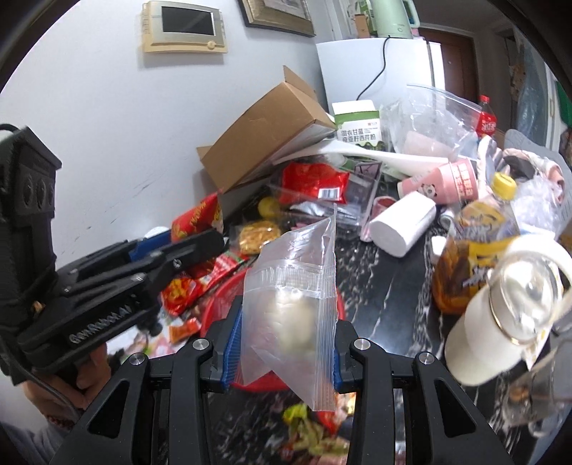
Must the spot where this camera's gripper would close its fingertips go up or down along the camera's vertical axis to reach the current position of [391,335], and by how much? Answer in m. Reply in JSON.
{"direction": "down", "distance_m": 0.085}

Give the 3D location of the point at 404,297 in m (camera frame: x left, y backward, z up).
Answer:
(-0.183, -0.286, -0.079)

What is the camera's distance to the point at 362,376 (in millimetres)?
63

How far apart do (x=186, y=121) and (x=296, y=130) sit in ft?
0.87

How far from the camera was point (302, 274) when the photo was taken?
0.307 feet

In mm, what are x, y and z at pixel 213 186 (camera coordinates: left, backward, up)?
(169, -519, 143)

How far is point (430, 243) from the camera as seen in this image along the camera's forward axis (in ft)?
1.07

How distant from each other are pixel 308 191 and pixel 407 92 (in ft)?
1.09

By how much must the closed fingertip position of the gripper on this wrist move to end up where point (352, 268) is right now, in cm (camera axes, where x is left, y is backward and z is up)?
(-11.7, -22.3, -0.4)

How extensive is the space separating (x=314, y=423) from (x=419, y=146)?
1.810ft

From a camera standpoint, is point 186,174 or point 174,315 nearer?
point 174,315

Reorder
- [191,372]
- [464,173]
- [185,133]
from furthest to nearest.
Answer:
[185,133]
[464,173]
[191,372]

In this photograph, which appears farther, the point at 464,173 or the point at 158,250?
the point at 464,173

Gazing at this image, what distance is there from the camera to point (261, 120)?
323mm

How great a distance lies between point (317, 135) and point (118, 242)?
0.41 meters

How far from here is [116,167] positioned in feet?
0.99

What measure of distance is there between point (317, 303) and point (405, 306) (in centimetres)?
26.1

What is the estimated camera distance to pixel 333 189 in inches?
16.07

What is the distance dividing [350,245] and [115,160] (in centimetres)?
46.6

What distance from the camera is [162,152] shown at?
0.38 meters

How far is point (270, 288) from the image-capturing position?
0.324ft

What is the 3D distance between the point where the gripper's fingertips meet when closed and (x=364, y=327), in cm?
19.5

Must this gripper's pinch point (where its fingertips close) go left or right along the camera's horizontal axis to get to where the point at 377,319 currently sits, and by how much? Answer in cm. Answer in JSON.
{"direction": "right", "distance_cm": 13.2}

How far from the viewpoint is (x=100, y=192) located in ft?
0.94

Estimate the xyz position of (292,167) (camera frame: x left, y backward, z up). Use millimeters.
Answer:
(-22, -445, 162)

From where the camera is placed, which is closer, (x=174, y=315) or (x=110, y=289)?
(x=110, y=289)

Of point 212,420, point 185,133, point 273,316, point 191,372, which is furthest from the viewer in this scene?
point 185,133
